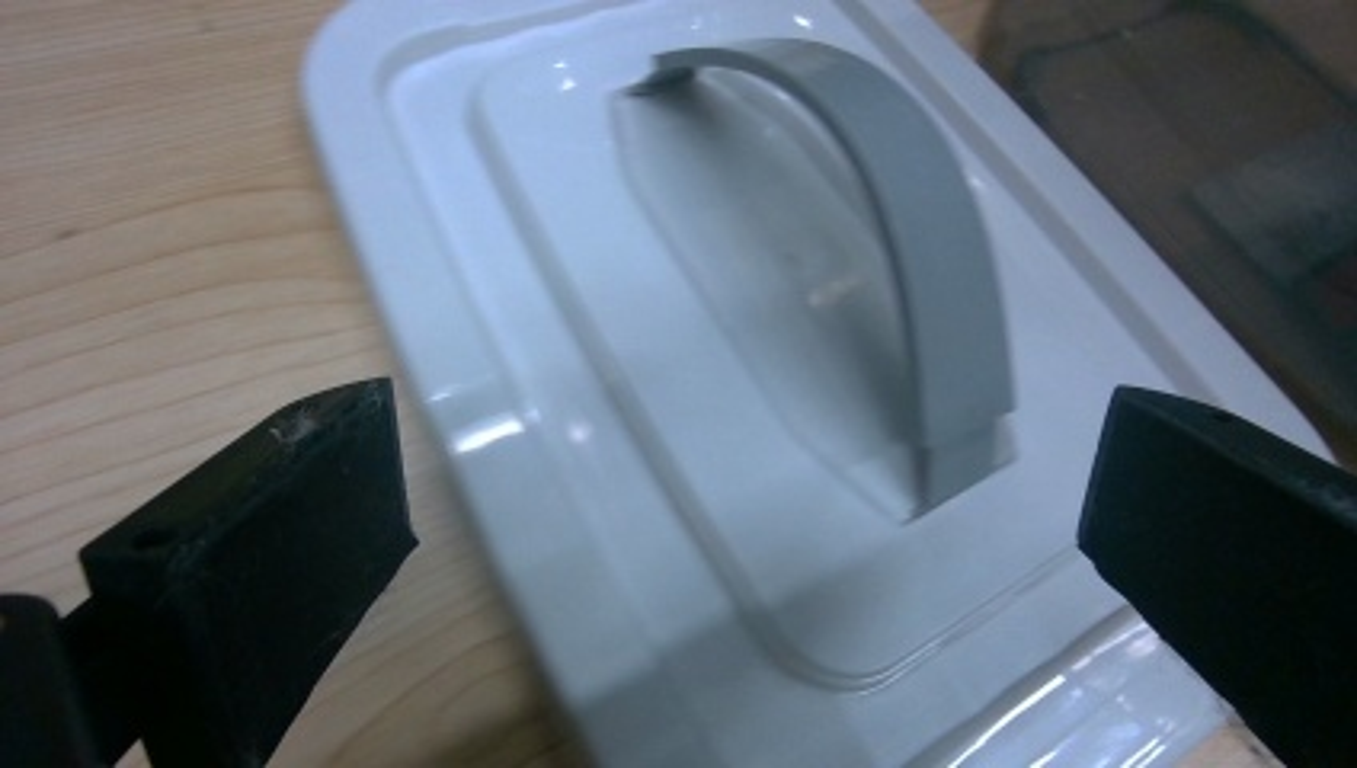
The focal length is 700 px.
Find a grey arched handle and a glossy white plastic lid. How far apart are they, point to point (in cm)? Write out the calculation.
Grey arched handle: pixel (958, 395), depth ≈ 12.9 cm
Glossy white plastic lid: pixel (619, 244), depth ≈ 17.0 cm
Gap in the image plane ≈ 7.6 cm
Depth gap = 17.0 - 12.9 = 4.1 cm
Straight-line distance = sqrt(gap in the image plane^2 + depth gap^2) = sqrt(7.6^2 + 4.1^2) = 8.6 cm
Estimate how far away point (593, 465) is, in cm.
14.5
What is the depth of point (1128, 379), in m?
0.167
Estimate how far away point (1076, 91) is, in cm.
21.0
